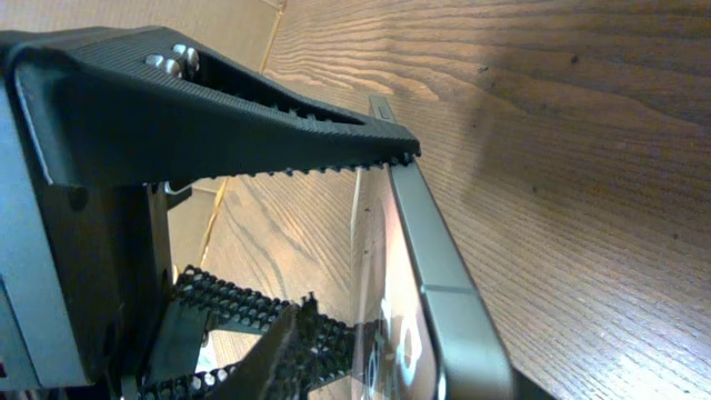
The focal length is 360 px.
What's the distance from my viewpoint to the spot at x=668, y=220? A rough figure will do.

15 cm

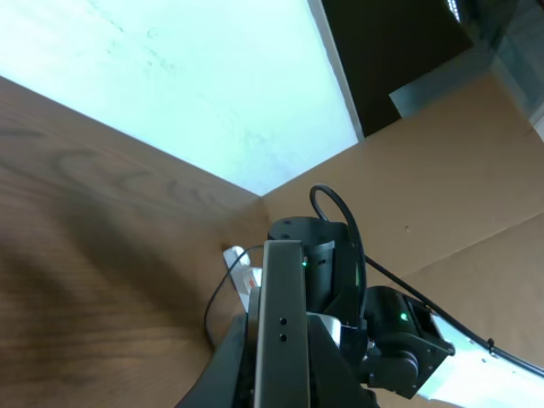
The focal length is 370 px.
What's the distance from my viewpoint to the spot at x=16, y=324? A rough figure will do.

32 cm

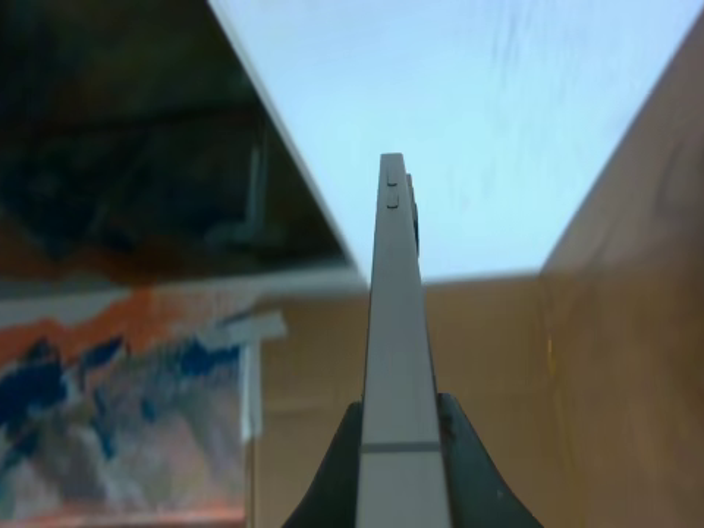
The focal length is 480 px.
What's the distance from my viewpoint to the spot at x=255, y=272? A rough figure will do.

106 cm

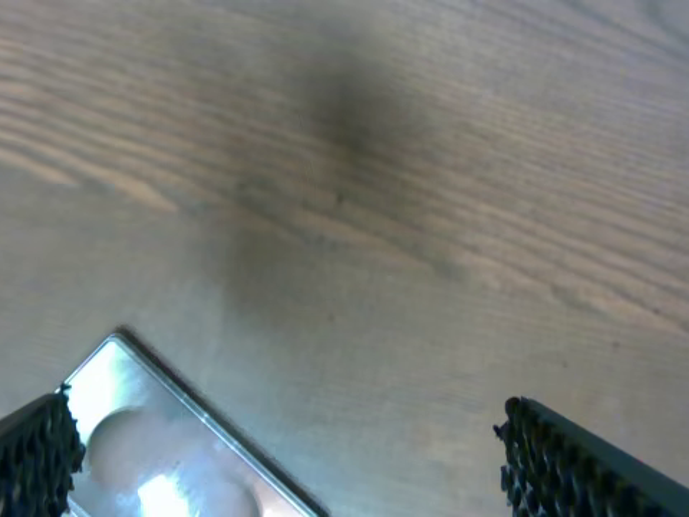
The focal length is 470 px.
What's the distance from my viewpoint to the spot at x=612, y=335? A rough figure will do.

31 cm

